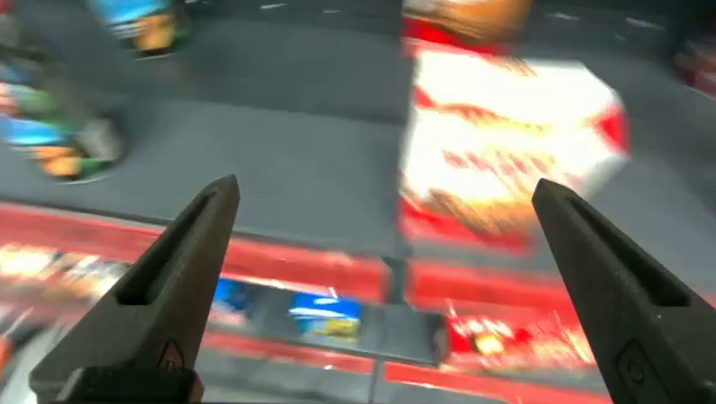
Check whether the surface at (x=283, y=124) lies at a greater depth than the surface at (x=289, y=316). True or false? false
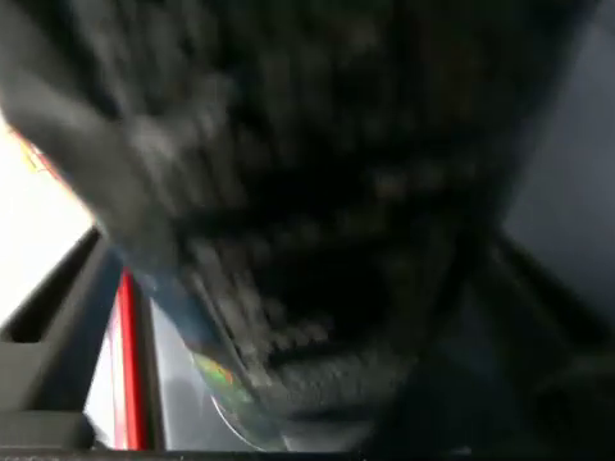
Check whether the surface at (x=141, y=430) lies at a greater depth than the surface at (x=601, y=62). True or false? false
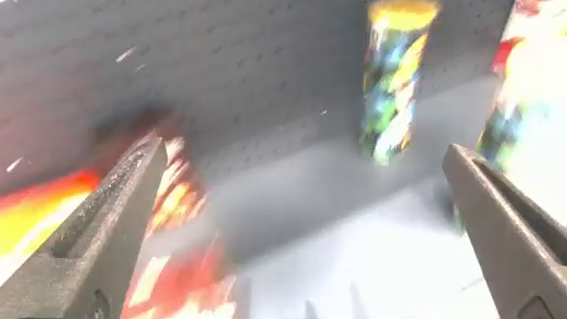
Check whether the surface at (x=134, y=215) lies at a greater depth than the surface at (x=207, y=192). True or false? false
